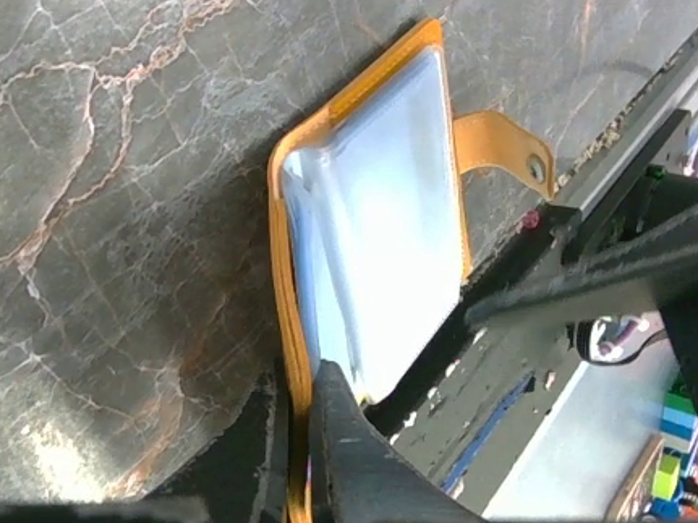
Q1. Estimate the distance from the camera to point x=115, y=175. No need to be exact. Tell me briefly.
A1. Looks like 14 cm.

Q2. Order point x=376, y=310 and point x=510, y=29 by distance to the camera: which is closest? Answer in a sentence.
A2. Point x=376, y=310 is nearer the lens.

Q3. So how far away from us is point x=527, y=391 in this picture? No need to be exact. Answer in a sentence.
A3. I'd estimate 37 cm.

Q4. Which of these two is further from the camera: point x=28, y=240, point x=582, y=499? Tell me briefly.
A4. point x=582, y=499

